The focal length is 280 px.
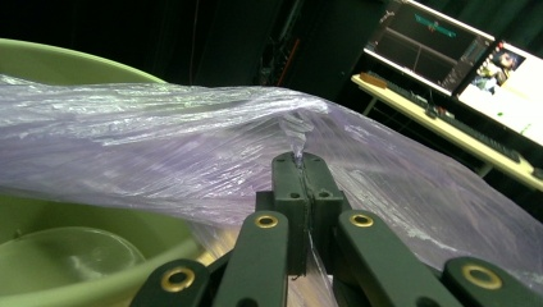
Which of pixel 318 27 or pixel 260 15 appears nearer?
pixel 260 15

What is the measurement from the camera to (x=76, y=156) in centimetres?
10.4

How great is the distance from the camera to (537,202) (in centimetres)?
162.8

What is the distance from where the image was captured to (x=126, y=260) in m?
0.298

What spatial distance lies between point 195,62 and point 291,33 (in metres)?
0.723

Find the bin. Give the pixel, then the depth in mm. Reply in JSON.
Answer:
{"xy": [69, 68], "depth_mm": 227}

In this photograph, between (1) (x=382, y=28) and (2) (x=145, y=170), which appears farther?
(1) (x=382, y=28)

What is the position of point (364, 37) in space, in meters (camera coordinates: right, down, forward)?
(0.506, -0.628, 1.503)

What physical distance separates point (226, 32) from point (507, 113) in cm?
160.9

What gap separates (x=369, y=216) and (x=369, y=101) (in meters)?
1.841

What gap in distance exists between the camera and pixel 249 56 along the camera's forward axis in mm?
1526

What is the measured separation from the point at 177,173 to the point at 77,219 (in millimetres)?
267

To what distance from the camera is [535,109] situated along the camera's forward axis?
1469mm

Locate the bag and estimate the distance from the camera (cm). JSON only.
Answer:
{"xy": [192, 154], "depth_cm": 11.3}

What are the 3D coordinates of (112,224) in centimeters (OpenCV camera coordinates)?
(-17.8, 8.0, 31.1)

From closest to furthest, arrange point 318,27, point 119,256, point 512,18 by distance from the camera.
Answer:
point 119,256 < point 512,18 < point 318,27

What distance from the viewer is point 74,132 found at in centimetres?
10.7

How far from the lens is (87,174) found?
104 millimetres

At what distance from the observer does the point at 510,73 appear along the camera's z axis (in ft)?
4.799
